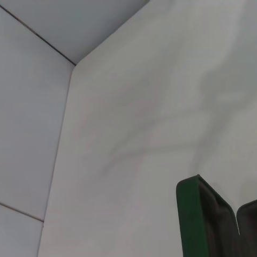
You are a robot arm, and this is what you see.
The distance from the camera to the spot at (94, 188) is 44 cm.
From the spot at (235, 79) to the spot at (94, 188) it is 23 cm.
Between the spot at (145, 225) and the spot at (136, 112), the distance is 17 cm.
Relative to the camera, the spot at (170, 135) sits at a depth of 39 cm.
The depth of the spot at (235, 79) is 36 cm.
